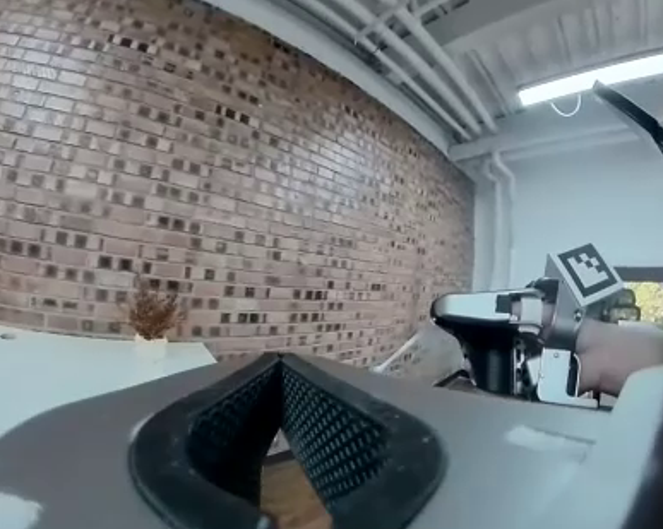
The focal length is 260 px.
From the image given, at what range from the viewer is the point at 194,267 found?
928 mm

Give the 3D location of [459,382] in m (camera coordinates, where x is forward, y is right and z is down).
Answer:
(2.805, 1.475, 1.333)

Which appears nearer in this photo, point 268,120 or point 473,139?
point 268,120

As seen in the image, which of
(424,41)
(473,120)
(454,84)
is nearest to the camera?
(424,41)

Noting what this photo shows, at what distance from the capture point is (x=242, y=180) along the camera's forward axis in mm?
1041

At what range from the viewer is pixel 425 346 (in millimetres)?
2254

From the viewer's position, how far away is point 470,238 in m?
2.927

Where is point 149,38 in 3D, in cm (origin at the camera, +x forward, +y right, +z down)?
(67.0, -72.4, -96.2)

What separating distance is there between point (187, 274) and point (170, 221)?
0.728 ft

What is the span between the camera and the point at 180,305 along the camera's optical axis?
89.9 centimetres

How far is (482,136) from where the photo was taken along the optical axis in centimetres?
232.3

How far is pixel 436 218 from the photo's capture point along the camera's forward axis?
2285 mm

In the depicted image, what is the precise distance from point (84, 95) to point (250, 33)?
898 millimetres

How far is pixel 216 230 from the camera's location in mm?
979

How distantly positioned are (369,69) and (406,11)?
600 millimetres

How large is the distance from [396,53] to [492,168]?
1609mm

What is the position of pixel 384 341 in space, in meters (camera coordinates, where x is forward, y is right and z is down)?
(1.827, 0.377, 0.538)

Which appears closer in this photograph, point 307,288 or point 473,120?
point 307,288

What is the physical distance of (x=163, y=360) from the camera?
28.34 inches

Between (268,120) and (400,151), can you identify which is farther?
(400,151)

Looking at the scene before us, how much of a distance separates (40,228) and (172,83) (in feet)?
2.553

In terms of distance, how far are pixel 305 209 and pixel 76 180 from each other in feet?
3.344

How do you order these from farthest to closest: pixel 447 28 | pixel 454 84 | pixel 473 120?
pixel 473 120, pixel 454 84, pixel 447 28
